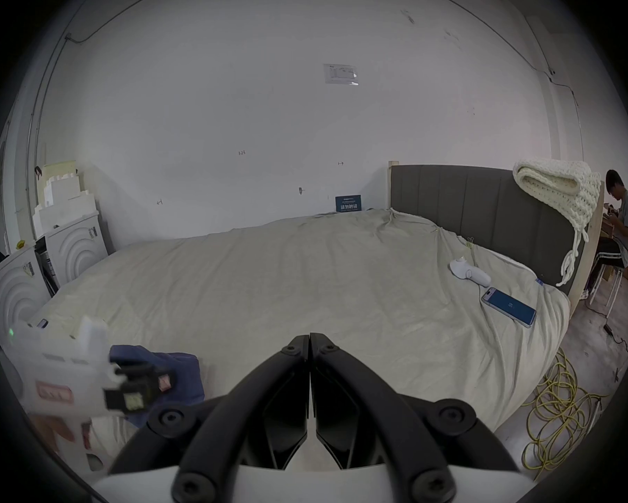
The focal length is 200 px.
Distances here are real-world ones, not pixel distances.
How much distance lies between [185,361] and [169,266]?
587 millimetres

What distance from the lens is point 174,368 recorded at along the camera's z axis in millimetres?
209

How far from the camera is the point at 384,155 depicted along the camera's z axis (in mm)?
1187

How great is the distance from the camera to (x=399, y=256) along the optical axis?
587 mm

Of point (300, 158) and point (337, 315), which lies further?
point (300, 158)

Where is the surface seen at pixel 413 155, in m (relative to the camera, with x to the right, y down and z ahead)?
(0.723, -0.692, 1.208)

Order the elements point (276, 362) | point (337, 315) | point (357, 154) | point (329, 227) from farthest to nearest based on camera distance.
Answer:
point (357, 154)
point (329, 227)
point (337, 315)
point (276, 362)

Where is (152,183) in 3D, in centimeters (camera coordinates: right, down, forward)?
(-110.4, -46.1, 99.8)

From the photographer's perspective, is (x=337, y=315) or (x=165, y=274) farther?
(x=165, y=274)

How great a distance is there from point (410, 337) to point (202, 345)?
395mm

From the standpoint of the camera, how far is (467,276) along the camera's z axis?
428 mm

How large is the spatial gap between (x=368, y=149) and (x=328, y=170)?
12.42 inches

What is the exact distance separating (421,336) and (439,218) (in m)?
0.635

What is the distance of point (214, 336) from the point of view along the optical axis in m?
0.346

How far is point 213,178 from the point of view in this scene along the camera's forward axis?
1.080 meters

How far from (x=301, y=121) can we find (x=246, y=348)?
1.209 metres

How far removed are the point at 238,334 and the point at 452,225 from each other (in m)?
0.820

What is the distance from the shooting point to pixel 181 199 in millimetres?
1084

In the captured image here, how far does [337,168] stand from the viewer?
1184 mm

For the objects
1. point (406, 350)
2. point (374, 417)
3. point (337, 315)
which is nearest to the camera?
point (374, 417)

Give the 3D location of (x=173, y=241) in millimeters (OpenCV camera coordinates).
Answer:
(-874, -63, 1031)

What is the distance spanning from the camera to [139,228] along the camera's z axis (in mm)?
1079

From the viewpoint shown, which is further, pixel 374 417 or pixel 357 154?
pixel 357 154
